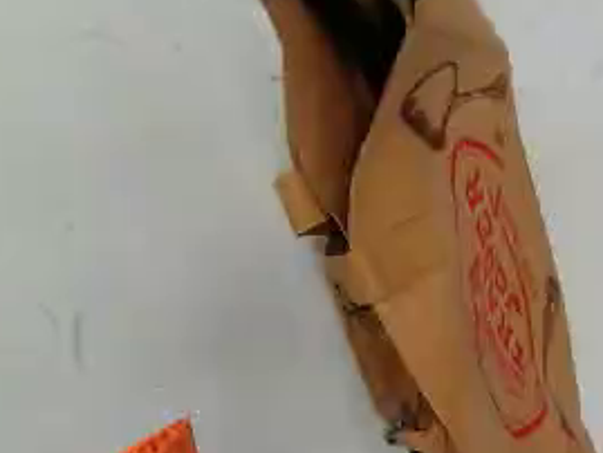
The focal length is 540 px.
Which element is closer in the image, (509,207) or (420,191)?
(420,191)

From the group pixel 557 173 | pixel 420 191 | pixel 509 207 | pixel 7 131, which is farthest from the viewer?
pixel 7 131

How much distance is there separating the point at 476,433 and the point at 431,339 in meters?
0.05

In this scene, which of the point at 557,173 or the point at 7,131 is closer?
the point at 557,173

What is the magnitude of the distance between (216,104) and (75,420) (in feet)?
1.06

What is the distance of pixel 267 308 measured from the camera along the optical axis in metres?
0.51

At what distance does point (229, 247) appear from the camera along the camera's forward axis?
0.52 metres

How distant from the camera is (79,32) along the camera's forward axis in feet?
1.72

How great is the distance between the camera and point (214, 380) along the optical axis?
1.712 ft

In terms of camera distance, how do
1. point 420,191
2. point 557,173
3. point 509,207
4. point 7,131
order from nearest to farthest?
1. point 420,191
2. point 509,207
3. point 557,173
4. point 7,131

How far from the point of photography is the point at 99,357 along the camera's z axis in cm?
53.4

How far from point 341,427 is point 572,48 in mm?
411

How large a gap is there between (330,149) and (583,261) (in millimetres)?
387

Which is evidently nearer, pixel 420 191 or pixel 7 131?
pixel 420 191

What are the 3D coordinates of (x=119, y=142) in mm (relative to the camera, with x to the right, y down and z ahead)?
(-151, -67, 525)

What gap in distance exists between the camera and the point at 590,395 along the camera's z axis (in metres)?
0.48

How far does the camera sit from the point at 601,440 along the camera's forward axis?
476mm

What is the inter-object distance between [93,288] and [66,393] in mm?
106

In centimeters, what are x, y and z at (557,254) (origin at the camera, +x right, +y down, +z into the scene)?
(24.0, 2.4, 47.8)

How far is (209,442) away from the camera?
20.63 inches

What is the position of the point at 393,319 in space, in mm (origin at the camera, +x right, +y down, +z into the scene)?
(32, 33, 190)

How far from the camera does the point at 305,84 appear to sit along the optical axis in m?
0.19

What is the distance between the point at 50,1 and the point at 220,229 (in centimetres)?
22.4
